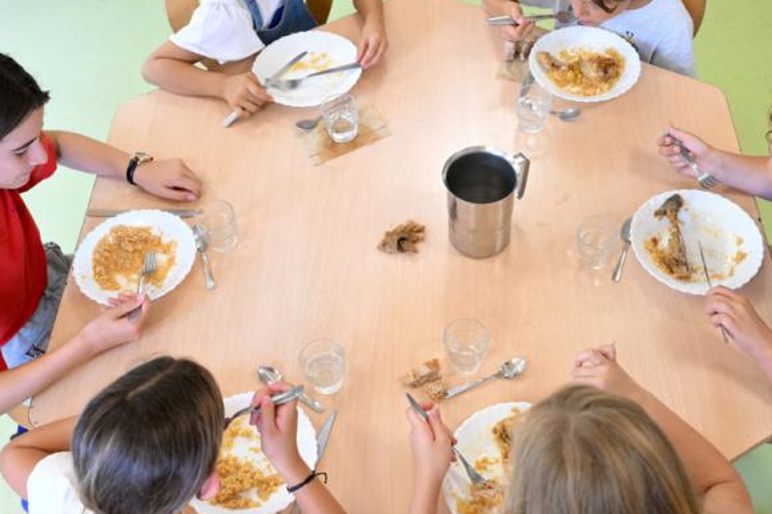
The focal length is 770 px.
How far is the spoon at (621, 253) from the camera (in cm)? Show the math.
Edges: (629, 216), (616, 281)
Actual size across the view ≈ 12.9 cm
Size in the image = √((629 - 616)² + (281 - 216)²) = 66 px
Depth = focal length · actual size / size in the image = 770 · 12.9 / 66 = 150.5 cm
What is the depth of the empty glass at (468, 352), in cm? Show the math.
Edges: (465, 318), (465, 378)
Actual size across the view ≈ 10.7 cm
Size in the image = 378 - 318 = 60 px
Depth = focal length · actual size / size in the image = 770 · 10.7 / 60 = 137.3 cm
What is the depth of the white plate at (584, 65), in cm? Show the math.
Edges: (527, 65), (642, 65)
Actual size across the view ≈ 27.9 cm
Size in the image = 642 - 527 = 115 px
Depth = focal length · actual size / size in the image = 770 · 27.9 / 115 = 186.8 cm
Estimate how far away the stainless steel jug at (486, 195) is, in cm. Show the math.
Edges: (486, 146), (486, 258)
Actual size across the view ≈ 21.1 cm
Size in the image = 258 - 146 = 112 px
Depth = focal length · actual size / size in the image = 770 · 21.1 / 112 = 145.1 cm
